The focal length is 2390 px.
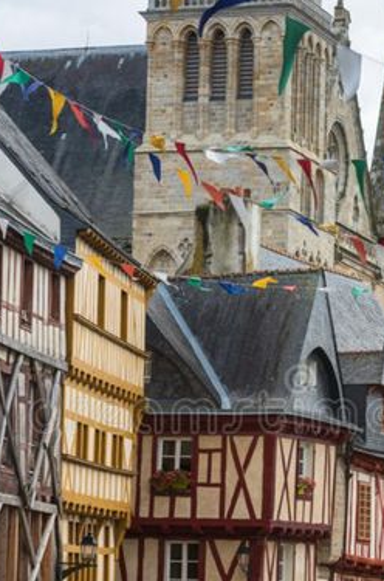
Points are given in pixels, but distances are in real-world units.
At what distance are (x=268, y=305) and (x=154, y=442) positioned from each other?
4532 millimetres

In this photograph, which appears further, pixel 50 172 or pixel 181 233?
pixel 181 233

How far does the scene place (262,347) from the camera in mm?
47044

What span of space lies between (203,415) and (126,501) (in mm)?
2868

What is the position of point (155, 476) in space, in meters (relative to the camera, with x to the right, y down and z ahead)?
(-0.68, 3.47, 44.56)

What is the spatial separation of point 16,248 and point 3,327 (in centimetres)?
140

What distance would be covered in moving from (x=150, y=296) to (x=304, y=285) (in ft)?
11.4

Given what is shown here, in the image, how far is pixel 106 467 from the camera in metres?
41.4

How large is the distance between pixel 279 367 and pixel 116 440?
16.6 ft

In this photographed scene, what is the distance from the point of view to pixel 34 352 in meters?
36.5

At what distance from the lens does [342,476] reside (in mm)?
48253

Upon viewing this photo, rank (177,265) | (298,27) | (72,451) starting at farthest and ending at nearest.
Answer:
(177,265) > (72,451) > (298,27)

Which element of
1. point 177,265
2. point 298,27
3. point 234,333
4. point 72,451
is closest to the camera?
point 298,27

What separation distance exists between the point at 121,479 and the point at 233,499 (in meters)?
2.40

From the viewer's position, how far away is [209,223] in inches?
2212

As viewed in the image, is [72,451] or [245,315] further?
[245,315]

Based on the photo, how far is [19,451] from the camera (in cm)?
3537

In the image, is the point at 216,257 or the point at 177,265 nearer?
the point at 216,257

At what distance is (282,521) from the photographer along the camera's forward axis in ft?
145

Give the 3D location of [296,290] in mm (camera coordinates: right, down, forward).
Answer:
(2089, 0, 47835)

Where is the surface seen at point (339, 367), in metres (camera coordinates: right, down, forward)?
(3.10, 1.62, 50.13)

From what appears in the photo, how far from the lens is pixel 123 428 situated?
141 ft

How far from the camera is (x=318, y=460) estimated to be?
152ft
